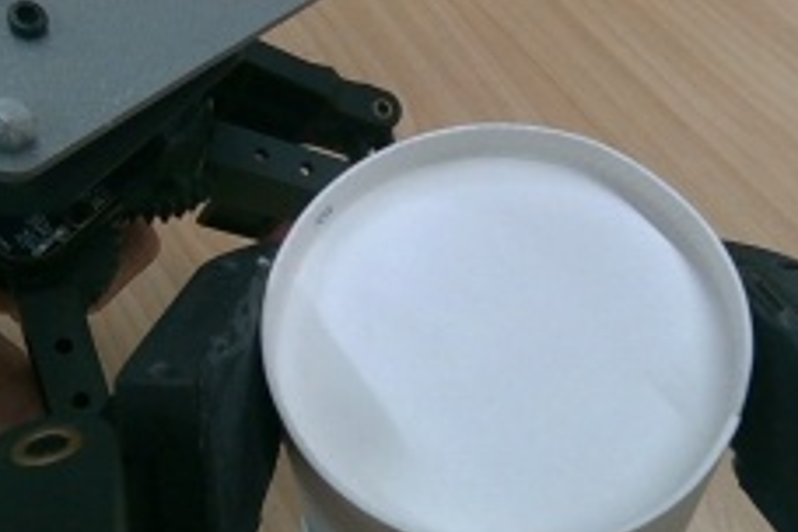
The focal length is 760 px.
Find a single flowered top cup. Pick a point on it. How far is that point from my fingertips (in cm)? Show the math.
Where the fingertips would meet: at (489, 295), depth ≈ 11.2 cm
Single flowered top cup: at (509, 358), depth ≈ 7.9 cm
Ahead = object depth - fingertip depth = 7.9 - 11.2 = -3.3 cm
Right of the fingertips ≈ -0.1 cm
Down from the fingertips ≈ 0.5 cm
Total distance = sqrt(ahead^2 + right^2 + down^2) = sqrt((-3.3)^2 + (-0.1)^2 + 0.5^2) = 3.3 cm
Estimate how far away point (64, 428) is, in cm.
6.6
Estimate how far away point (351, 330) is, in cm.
8.1
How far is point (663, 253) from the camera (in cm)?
8.7
